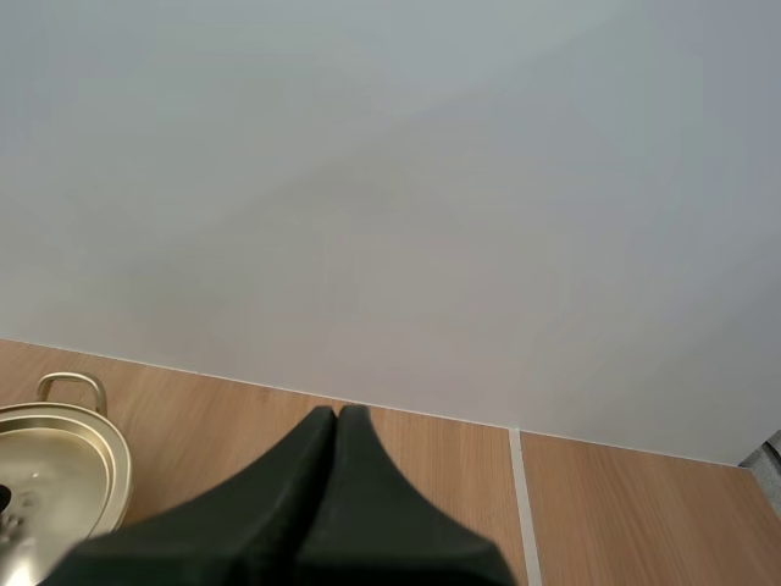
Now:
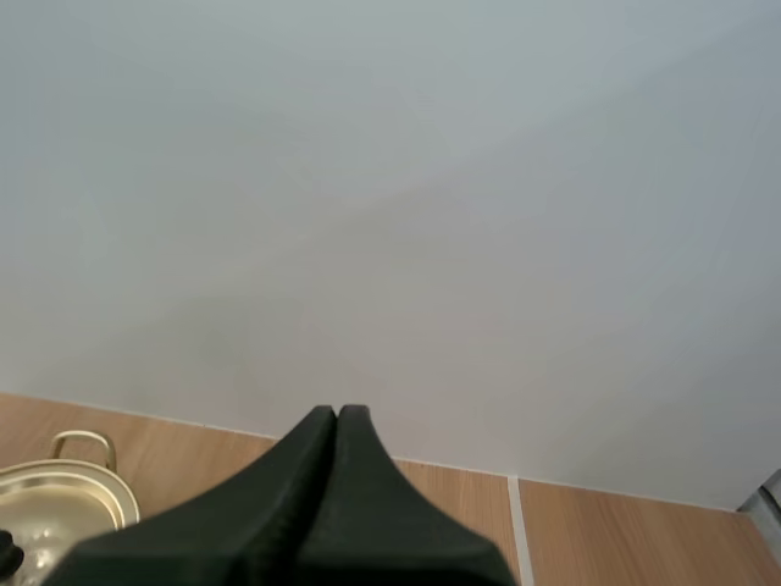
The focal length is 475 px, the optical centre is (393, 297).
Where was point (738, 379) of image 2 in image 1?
[755, 330]
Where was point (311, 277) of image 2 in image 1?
[309, 215]
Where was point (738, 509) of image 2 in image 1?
[740, 464]
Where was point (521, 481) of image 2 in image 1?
[523, 434]
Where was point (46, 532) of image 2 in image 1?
[35, 474]
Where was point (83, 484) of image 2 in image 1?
[72, 426]
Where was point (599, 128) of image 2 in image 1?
[629, 45]
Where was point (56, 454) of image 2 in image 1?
[44, 396]
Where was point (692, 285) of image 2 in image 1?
[716, 227]
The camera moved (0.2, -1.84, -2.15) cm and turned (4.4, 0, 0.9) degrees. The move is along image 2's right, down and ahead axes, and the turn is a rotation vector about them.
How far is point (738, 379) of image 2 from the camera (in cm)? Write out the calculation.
In image 1: (755, 330)
Lens distortion: small
With the camera's turn undone = (755, 330) rotated by (-4.4, 0, -0.9) degrees = (759, 361)
Shift in x = 759 - 738 = 21 px
Pixels from centre = 759 - 393 = 366 px
Depth = (focal length * move right - pixels from centre * move ahead) / shift = (475 * 0.2 - 366 * (-2.15)) / 21 = (95 - (-786.9)) / 21 = 881.9 / 21 = 42.0 cm
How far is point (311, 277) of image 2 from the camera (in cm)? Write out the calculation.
In image 1: (309, 215)
Lens distortion: small
With the camera's turn undone = (309, 215) rotated by (-4.4, 0, -0.9) degrees = (309, 253)
Shift in y = 253 - 277 = -24 px
Pixels from centre = 253 - 297 = -44 px
Depth = (focal length * move down - pixels from centre * move ahead) / shift = (475 * (-1.84) - (-44) * (-2.15)) / (-24) = (-874 - 94.6) / (-24) = -968.6 / (-24) = 40.4 cm
